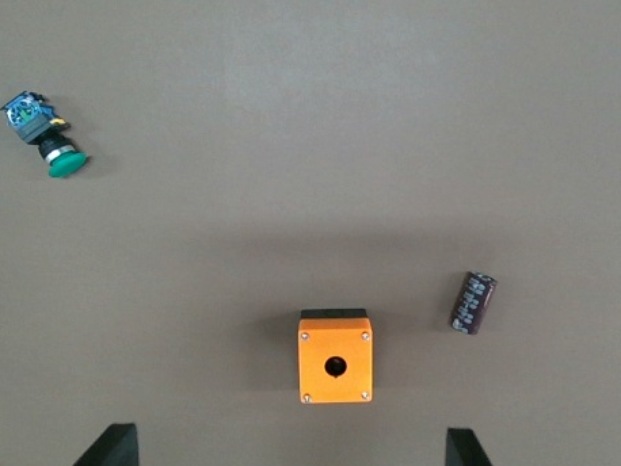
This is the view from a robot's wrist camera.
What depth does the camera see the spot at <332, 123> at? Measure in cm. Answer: 52.8
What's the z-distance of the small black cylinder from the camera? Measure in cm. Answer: 53.2
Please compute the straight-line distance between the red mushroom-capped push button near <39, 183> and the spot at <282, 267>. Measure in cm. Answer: Can't see any red mushroom-capped push button
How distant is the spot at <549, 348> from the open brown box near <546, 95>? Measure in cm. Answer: Not found
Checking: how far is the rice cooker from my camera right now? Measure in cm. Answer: Not found
